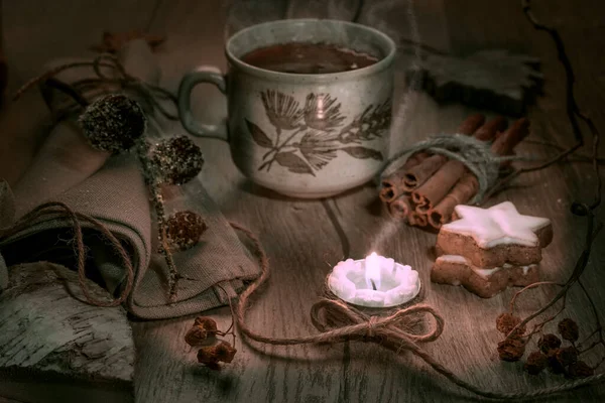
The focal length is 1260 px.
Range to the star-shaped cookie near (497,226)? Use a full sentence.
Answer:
The estimated depth of the star-shaped cookie near (497,226) from the camera is 56.3 cm.
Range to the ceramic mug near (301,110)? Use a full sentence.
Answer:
The estimated depth of the ceramic mug near (301,110) from the camera is 59.0 cm.
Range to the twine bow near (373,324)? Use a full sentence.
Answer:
The estimated depth of the twine bow near (373,324) from the camera is 51.7 cm.
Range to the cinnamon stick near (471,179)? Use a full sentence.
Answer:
The estimated depth of the cinnamon stick near (471,179) from the camera is 62.2 cm.
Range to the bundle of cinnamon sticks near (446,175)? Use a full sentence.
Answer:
The estimated depth of the bundle of cinnamon sticks near (446,175) from the camera is 61.3 cm.
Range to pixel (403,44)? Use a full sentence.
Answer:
The estimated depth of pixel (403,44) from the camera is 80.3 cm.
